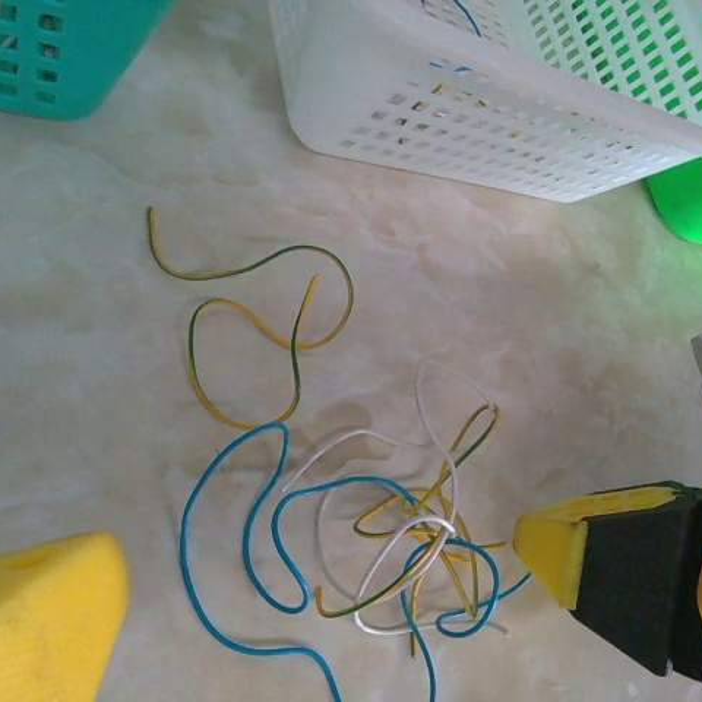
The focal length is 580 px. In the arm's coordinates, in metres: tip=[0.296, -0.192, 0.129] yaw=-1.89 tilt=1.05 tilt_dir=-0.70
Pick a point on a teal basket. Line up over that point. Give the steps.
Teal basket: pixel (46, 59)
Where the gripper would land: (211, 607)
Error right in the picture ≈ -0.087 m
Error up in the picture ≈ 0.144 m
Picture right, in the arm's axes = (cos(yaw), sin(yaw)) = (cos(-1.89), sin(-1.89)) = (-0.314, -0.949)
Picture up, in the arm's axes = (-sin(yaw), cos(yaw)) = (0.949, -0.314)
Move = error right × picture right + error up × picture up = -0.087 × (-0.314, -0.949) + 0.144 × (0.949, -0.314) = (0.164, 0.037) m
Goal = tip + move = (0.296, -0.192) + (0.164, 0.037) = (0.460, -0.155) m
Distance to move = √(0.164² + 0.037²) = 0.168 m
Lined up before the move (within 0.02 m)? 0.168 ≥ 0.02, so no
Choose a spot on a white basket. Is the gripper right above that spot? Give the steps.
White basket: pixel (579, 98)
Where the gripper would land: (211, 607)
Error right in the picture ≈ 0.073 m
Error up in the picture ≈ 0.166 m
Picture right, in the arm's axes = (cos(yaw), sin(yaw)) = (cos(-1.89), sin(-1.89)) = (-0.314, -0.949)
Picture up, in the arm's axes = (-sin(yaw), cos(yaw)) = (0.949, -0.314)
Move = error right × picture right + error up × picture up = 0.073 × (-0.314, -0.949) + 0.166 × (0.949, -0.314) = (0.135, -0.121) m
Goal = tip + move = (0.296, -0.192) + (0.135, -0.121) = (0.431, -0.313) m
Distance to move = √(0.135² + (-0.121)²) = 0.181 m
Lined up (within 0.02 m)? 0.181 ≥ 0.02, so no
